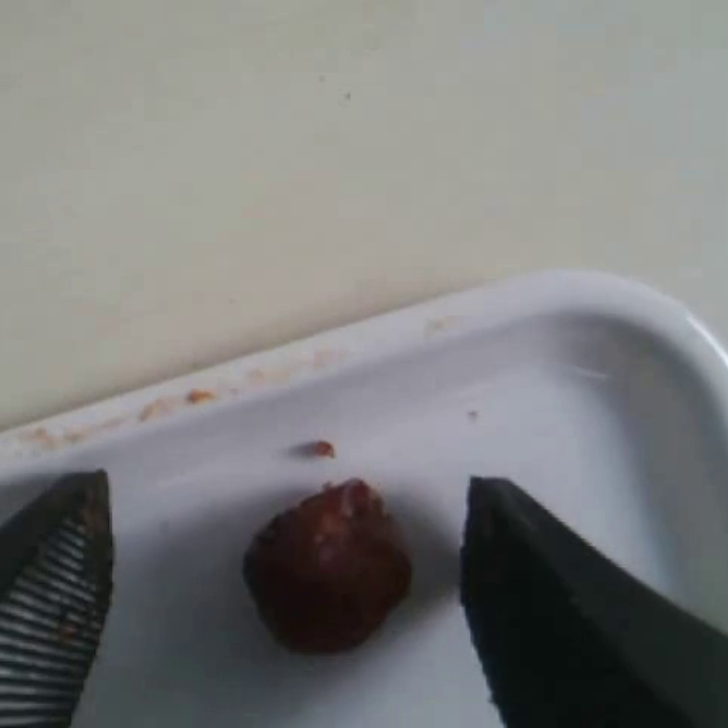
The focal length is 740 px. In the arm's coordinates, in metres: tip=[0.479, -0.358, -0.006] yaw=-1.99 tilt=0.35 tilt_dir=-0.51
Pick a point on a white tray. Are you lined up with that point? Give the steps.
White tray: pixel (578, 385)
Spot straight below the gripper: (297, 529)
Error right in the image ≈ 0.048 m
Error up in the image ≈ 0.022 m
Image right, in the arm's axes = (cos(yaw), sin(yaw)) = (cos(-1.99), sin(-1.99)) = (-0.407, -0.913)
Image up, in the arm's axes = (-sin(yaw), cos(yaw)) = (0.913, -0.407)
Move = error right × image right + error up × image up = 0.048 × (-0.407, -0.913) + 0.022 × (0.913, -0.407) = (0.001, -0.053) m
New position = tip + move = (0.479, -0.358) + (0.001, -0.053) = (0.480, -0.411) m
Distance to move = √(0.001² + (-0.053)²) = 0.053 m
Lined up (within 0.02 m)? 0.053 ≥ 0.02, so no
